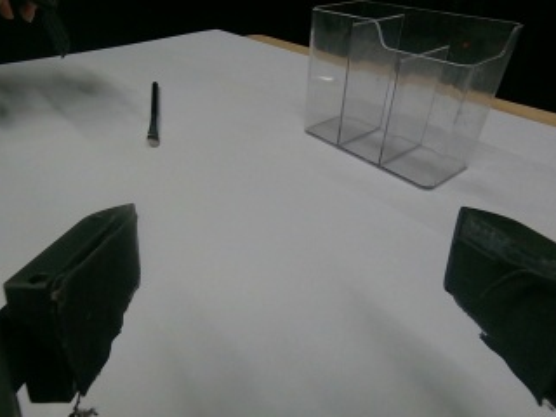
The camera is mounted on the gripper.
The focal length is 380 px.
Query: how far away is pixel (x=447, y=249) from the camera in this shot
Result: ~222 millimeters
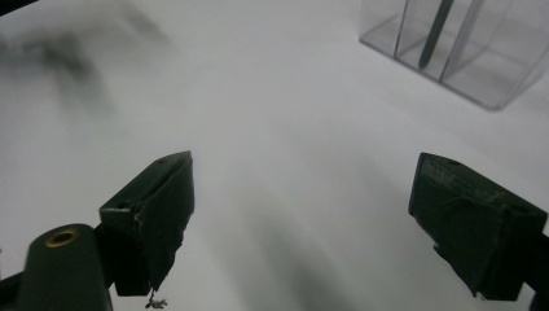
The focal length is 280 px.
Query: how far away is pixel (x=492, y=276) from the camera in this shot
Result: ~67 millimeters
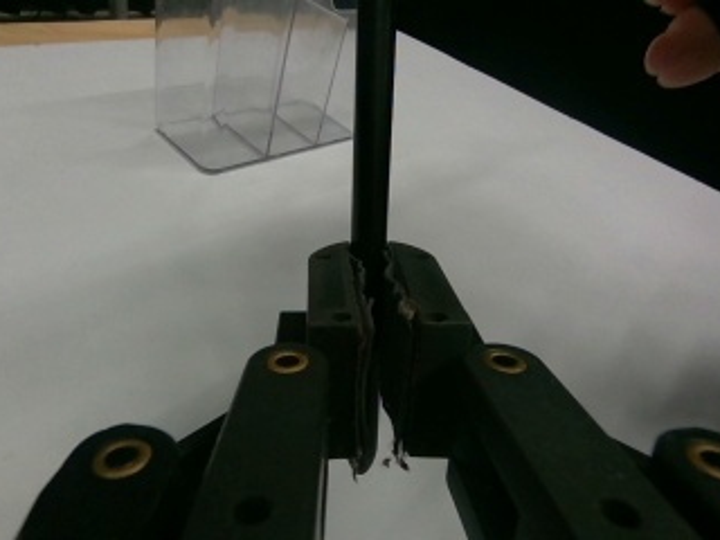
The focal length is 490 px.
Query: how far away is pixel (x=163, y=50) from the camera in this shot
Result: ~250 millimeters
